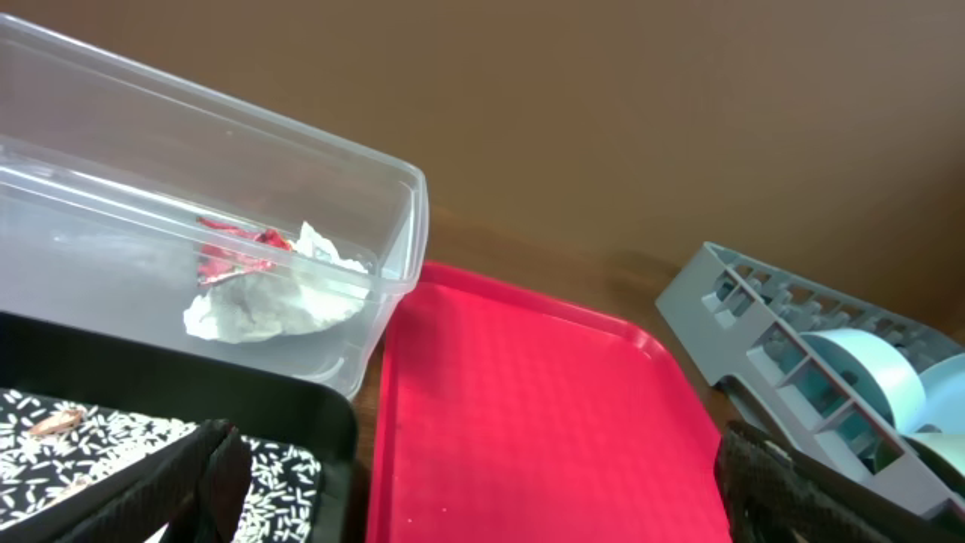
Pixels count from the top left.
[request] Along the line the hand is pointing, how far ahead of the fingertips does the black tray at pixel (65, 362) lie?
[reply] around 11.9cm
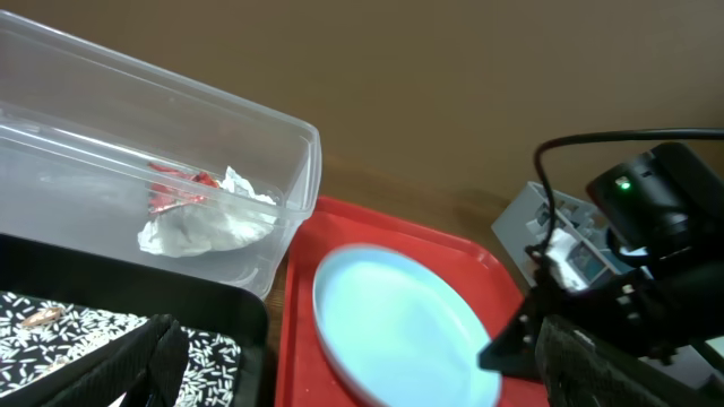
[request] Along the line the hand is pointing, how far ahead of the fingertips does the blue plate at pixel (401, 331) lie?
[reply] around 18.4cm
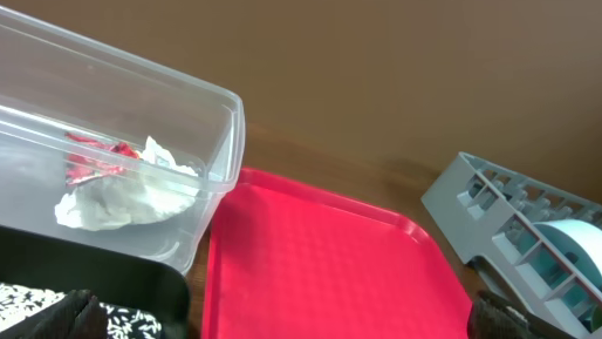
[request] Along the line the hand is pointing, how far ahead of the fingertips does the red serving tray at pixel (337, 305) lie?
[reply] around 19.3cm
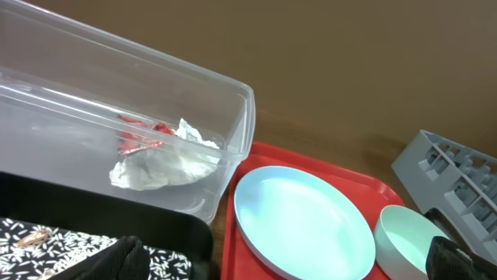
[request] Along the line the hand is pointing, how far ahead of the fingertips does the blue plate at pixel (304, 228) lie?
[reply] around 21.2cm
